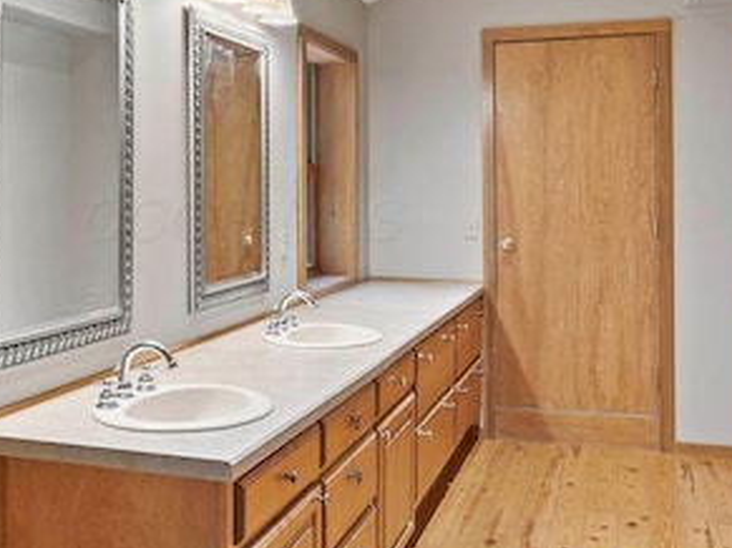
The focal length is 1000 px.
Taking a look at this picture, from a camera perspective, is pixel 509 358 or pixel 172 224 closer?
pixel 172 224

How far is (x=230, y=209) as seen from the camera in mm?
3351

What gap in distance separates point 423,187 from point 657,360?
1.38 m

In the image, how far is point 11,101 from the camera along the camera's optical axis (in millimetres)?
2105

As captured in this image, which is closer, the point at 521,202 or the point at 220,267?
the point at 220,267

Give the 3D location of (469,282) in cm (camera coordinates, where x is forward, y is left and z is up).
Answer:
(510, -50, -4)

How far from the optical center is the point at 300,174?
4.11 meters

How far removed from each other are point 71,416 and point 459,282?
3.20 m

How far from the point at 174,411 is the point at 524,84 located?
3178mm

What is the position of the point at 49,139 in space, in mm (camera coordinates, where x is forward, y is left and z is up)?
(2259, 738, 313)

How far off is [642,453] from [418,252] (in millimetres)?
1410

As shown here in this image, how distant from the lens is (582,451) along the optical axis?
196 inches

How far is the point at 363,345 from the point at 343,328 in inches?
13.9

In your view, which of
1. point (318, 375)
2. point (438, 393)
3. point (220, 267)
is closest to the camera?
point (318, 375)

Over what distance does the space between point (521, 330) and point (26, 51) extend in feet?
11.2

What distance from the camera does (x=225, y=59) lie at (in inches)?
129

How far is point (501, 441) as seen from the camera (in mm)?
5113

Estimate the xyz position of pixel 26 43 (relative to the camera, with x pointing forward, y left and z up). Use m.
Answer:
(2.14, 0.76, 0.51)

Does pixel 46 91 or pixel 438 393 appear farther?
pixel 438 393

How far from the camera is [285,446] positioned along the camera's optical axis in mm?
2150

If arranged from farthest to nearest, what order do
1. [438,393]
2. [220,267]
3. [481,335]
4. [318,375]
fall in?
[481,335] > [438,393] > [220,267] > [318,375]

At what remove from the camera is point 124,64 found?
2561mm

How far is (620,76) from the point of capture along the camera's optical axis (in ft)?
16.1
